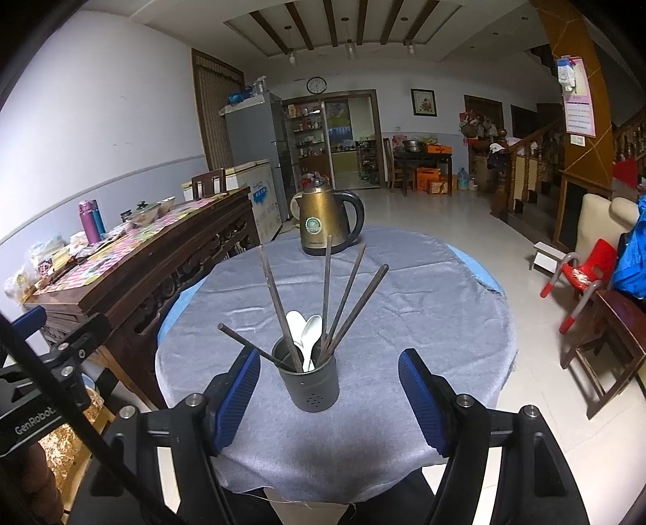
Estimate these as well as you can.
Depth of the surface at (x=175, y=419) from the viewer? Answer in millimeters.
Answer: about 62mm
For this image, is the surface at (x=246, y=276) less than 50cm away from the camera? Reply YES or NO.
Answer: NO
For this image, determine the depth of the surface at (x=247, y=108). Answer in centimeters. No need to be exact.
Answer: about 244cm
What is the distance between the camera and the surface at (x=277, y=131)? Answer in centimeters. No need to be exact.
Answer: about 275cm
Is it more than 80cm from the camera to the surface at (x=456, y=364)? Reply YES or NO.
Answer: NO
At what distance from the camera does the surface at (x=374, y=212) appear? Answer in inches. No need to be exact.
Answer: about 124in
